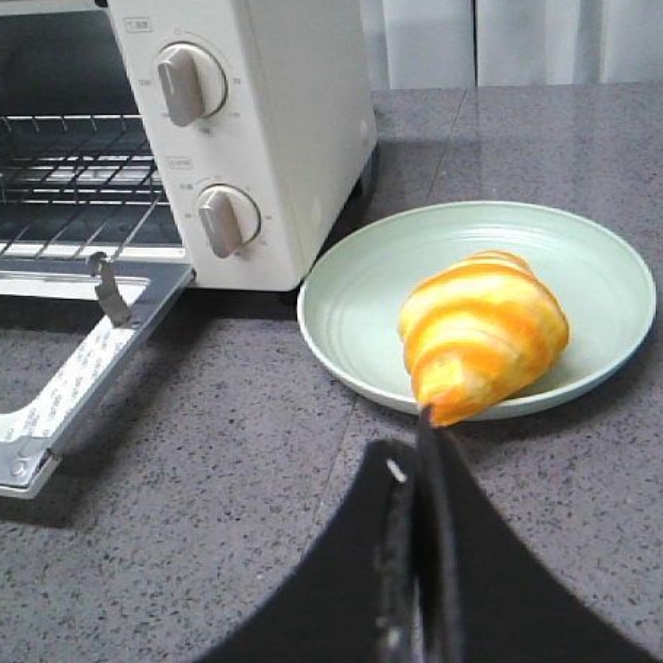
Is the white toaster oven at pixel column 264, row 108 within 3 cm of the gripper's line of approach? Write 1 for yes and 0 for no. 0
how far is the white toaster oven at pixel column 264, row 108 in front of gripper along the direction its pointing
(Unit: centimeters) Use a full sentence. Projected onto the approach axis, the distance from the fingertips to the white toaster oven at pixel column 264, row 108 comes to 26.6 cm.
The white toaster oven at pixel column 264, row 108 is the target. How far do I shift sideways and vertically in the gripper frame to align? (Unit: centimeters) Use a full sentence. Aligning the claw with the white toaster oven at pixel column 264, row 108 in the gripper's own frame takes 7.1 cm to the left and 3.3 cm up.
